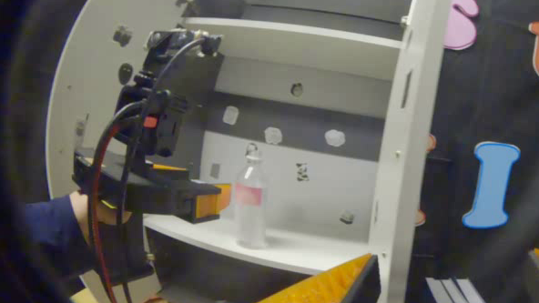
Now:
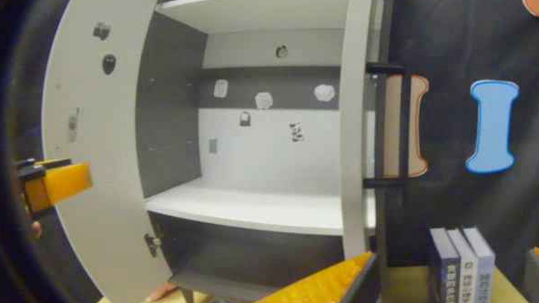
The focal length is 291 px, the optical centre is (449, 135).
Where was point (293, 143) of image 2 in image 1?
[297, 182]
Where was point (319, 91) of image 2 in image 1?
[330, 135]
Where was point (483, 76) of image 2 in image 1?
[487, 138]
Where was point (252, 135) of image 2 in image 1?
[257, 167]
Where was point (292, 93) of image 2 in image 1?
[302, 133]
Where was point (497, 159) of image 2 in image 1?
[492, 217]
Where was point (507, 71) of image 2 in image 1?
[511, 134]
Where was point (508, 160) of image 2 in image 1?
[502, 218]
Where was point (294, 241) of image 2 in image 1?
[285, 276]
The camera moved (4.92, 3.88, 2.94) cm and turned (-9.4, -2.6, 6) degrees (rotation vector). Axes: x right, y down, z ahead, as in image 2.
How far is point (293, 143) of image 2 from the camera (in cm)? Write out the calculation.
In image 1: (297, 182)
Lens distortion: too large to triangulate
Depth ≈ 63.8 cm
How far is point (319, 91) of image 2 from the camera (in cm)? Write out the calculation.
In image 1: (330, 135)
Lens distortion: too large to triangulate
Depth ≈ 63.8 cm
